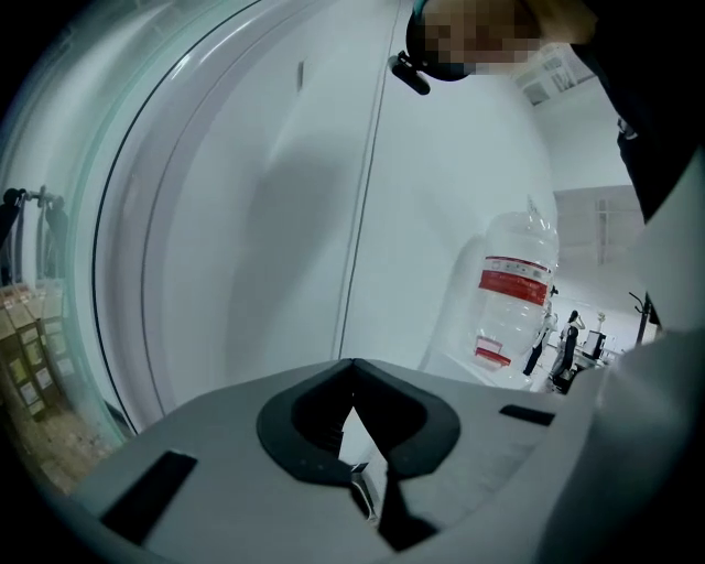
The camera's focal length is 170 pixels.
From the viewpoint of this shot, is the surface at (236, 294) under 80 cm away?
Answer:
yes
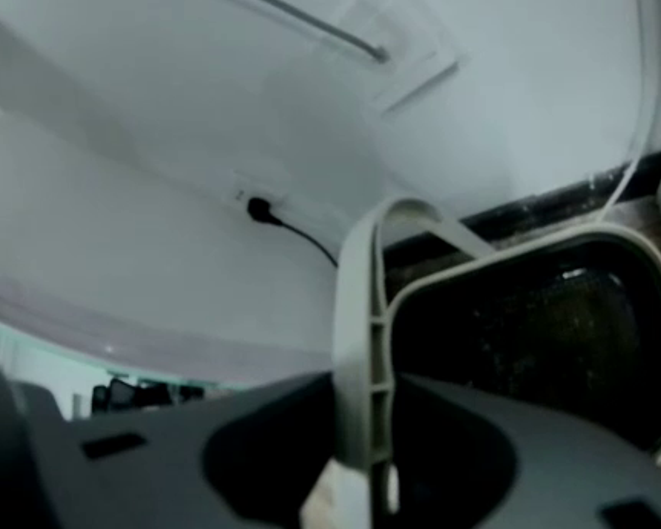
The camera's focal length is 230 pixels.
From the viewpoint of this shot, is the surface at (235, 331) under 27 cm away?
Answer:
no
